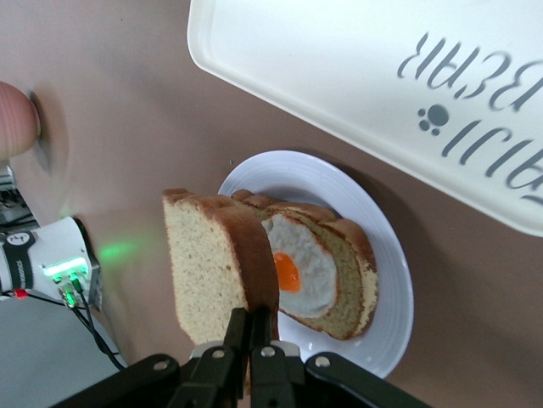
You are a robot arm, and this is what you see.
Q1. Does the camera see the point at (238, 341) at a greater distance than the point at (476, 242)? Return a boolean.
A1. False

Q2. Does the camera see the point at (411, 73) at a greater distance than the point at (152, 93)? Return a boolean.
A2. False

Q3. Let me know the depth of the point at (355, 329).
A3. Around 24.3 cm

